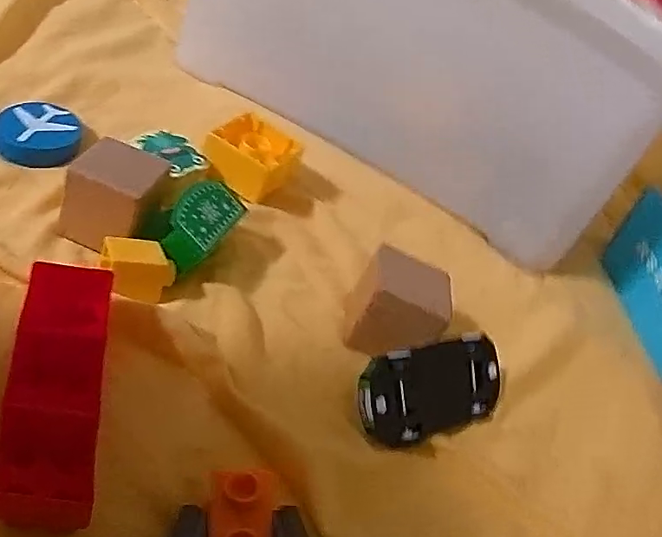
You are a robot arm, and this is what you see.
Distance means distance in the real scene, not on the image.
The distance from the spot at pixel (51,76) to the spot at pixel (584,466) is 0.298 m.
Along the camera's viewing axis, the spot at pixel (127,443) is 0.164 m out.
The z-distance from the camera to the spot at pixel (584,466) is 0.229 m.
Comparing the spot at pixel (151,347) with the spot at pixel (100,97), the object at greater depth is the spot at pixel (100,97).
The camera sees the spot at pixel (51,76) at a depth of 0.291 m.
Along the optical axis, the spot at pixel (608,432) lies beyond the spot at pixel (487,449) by 0.033 m.
